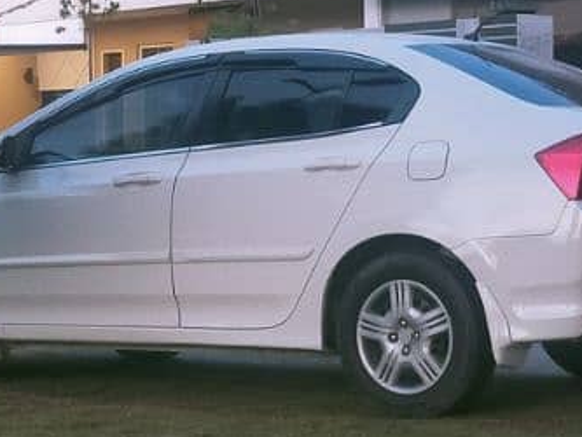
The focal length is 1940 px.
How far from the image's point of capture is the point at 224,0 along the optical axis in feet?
90.0

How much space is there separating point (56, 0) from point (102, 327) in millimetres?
21827

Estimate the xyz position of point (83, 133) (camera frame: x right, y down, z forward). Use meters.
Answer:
(-1.00, -0.41, 9.26)

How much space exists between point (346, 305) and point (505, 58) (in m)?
1.39

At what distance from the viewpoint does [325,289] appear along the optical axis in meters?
8.27

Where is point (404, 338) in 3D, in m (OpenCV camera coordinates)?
(0.47, 0.49, 8.06)

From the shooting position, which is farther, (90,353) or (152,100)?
(90,353)

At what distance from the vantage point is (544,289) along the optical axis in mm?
7703

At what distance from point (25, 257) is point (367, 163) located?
195 cm

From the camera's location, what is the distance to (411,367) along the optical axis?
8.05 metres

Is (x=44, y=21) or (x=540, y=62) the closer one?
(x=540, y=62)

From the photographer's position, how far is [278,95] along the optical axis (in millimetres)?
8690

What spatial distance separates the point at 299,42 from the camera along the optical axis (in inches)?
345

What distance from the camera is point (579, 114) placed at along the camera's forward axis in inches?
313

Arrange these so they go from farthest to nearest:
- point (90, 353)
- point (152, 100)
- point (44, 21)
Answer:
point (44, 21) > point (90, 353) > point (152, 100)

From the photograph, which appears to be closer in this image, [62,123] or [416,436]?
[416,436]

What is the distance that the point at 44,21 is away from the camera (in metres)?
30.7

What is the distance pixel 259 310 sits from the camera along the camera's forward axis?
8.48 m

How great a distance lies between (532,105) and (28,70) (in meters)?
26.1

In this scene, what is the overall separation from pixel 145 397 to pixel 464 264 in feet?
6.52

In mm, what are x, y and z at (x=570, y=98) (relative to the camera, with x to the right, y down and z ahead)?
(1199, -514, 8331)

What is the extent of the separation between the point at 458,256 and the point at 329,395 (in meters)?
1.47

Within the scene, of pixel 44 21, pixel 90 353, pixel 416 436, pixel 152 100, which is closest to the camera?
pixel 416 436
